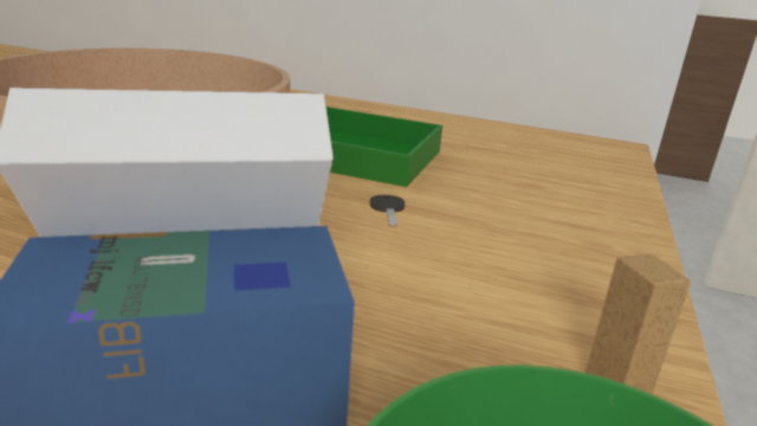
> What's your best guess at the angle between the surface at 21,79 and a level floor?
Around 86°
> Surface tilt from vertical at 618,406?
Around 1°
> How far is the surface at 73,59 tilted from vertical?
Around 1°
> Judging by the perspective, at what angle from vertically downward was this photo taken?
Around 66°
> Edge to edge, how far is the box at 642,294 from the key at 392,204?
Around 162 mm
